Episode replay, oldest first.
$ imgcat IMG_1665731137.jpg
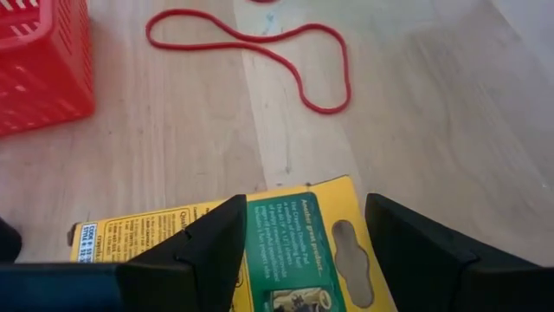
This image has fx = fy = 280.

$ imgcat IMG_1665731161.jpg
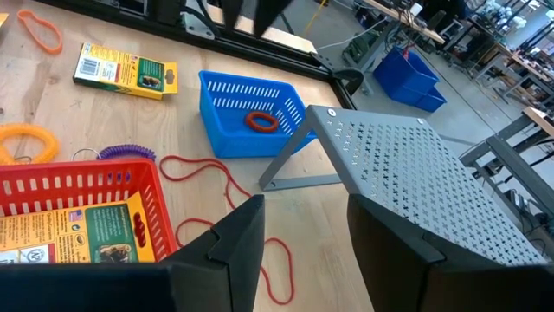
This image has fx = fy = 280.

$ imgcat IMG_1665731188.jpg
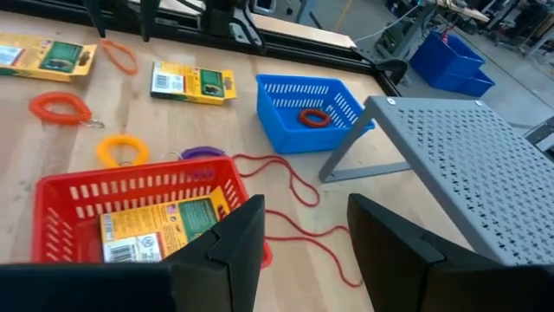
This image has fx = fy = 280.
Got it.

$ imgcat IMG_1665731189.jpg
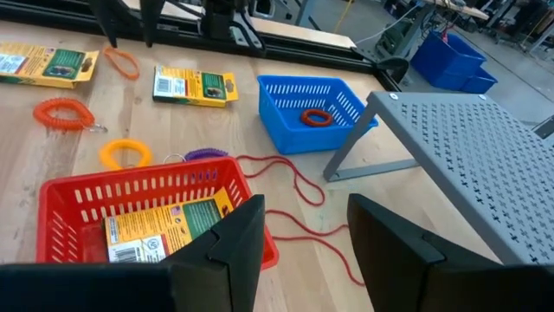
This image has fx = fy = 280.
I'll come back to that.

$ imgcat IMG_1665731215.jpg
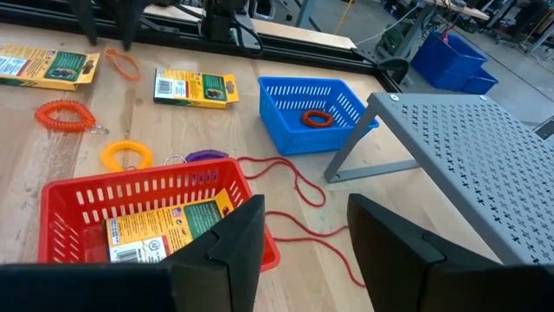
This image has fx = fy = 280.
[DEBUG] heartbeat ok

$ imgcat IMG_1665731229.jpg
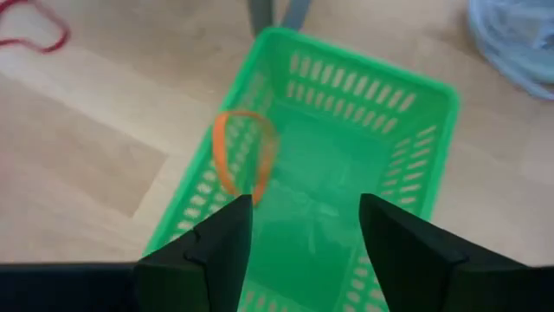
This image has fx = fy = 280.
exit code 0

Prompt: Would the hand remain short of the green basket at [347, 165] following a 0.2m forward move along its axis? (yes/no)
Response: No.

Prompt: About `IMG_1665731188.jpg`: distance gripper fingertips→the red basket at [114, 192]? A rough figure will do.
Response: 0.20m.

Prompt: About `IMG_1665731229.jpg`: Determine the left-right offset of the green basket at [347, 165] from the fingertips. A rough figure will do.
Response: Right: 0.04m.

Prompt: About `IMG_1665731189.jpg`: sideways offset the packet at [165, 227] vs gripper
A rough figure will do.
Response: Left: 0.11m.

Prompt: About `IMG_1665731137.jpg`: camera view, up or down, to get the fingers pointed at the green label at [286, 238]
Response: Down.

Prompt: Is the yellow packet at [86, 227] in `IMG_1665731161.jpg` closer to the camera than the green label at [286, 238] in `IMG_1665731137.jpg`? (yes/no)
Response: No.

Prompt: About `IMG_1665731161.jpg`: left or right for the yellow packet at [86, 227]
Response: Left.

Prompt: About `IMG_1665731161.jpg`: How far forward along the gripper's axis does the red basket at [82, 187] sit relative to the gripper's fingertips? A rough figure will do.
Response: 0.11m.

